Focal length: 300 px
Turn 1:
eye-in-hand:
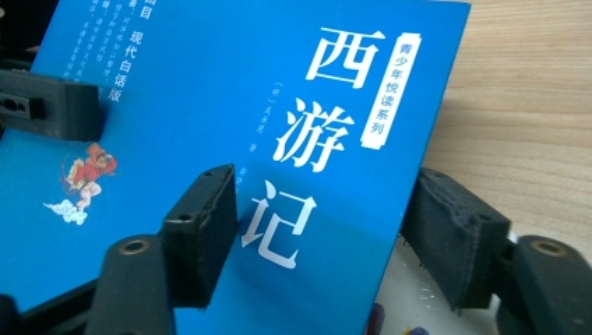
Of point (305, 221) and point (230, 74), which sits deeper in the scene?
Point (230, 74), I'd say.
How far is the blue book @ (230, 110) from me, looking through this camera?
The blue book @ (230, 110) sits about 10.9 cm away.
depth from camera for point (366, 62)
Roughly 9.6 cm from the viewpoint.
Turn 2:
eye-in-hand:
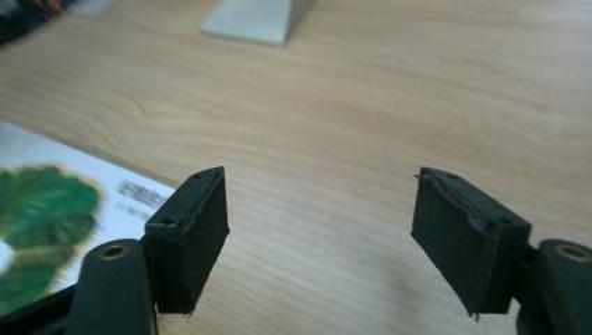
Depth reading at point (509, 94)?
Point (509, 94) sits about 17.1 cm away.
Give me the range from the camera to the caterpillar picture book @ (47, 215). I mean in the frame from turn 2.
Somewhere near 16.0 cm.
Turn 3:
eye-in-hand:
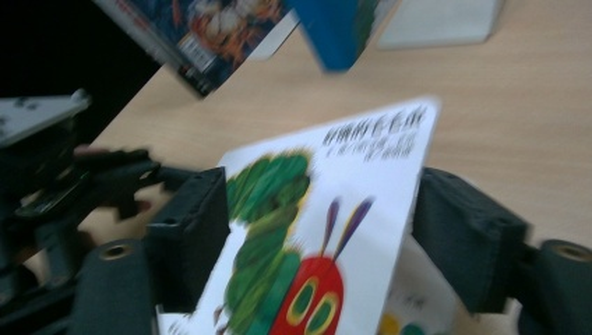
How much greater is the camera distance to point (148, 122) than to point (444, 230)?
33.8 cm, approximately.
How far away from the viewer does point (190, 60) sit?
The camera is 34.3 cm from point (190, 60).
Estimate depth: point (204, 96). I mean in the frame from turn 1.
Depth: 11.6 cm.
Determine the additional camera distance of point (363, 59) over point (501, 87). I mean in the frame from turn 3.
Estimated 8.1 cm.
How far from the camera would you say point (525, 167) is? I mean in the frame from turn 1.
It's about 11.5 cm away.
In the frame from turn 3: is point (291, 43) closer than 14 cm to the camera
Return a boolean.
false
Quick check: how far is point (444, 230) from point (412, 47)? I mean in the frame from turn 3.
Estimated: 19.4 cm.
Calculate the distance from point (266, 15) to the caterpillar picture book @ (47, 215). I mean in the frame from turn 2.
Roughly 20.5 cm.
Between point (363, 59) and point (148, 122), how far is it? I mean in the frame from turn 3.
Around 30.7 cm, point to point.
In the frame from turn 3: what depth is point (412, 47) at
23.1 cm from the camera.
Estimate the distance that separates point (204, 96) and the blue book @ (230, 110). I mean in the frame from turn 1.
About 1.5 cm.
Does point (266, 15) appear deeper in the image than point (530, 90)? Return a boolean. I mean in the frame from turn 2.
true
